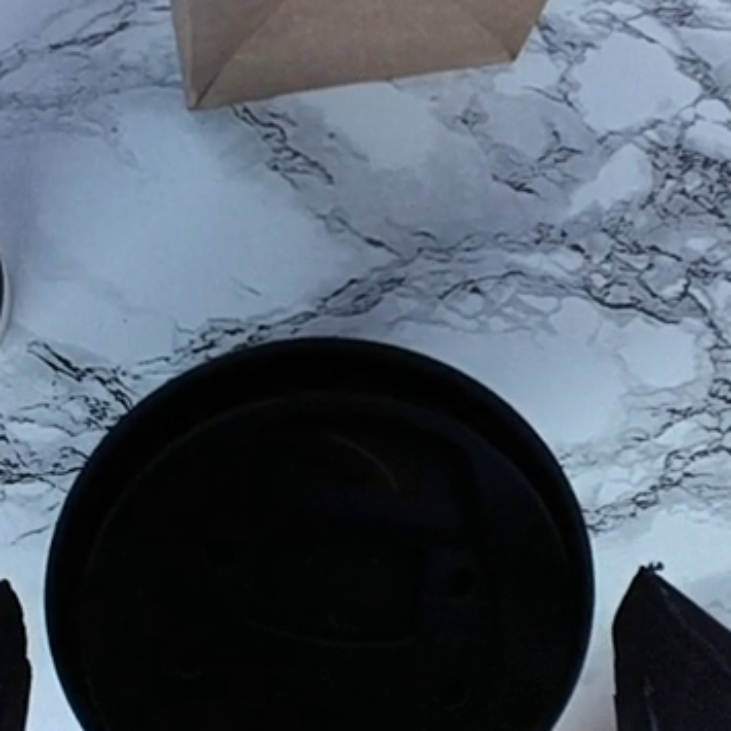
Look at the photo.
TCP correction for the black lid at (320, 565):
Left 0.0 cm and up 0.8 cm
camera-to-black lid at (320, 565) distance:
9.6 cm
